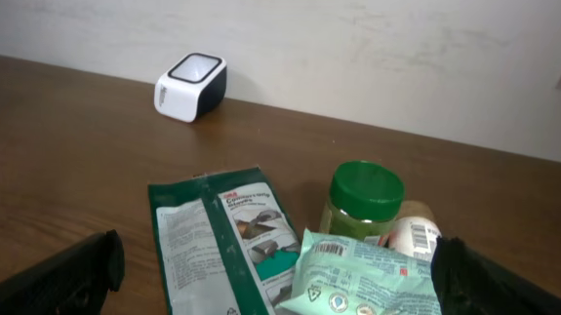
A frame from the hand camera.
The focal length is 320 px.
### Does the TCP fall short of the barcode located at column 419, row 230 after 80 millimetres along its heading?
yes

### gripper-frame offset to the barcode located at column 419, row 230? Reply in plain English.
Go 139 millimetres right, 130 millimetres down and 162 millimetres forward.

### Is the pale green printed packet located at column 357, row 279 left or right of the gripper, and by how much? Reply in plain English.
Best guess: 65 millimetres right.

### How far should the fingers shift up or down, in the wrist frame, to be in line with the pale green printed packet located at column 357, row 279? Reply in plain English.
A correction of 120 millimetres down.

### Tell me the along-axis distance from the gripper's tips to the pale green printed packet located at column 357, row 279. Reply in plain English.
97 millimetres.

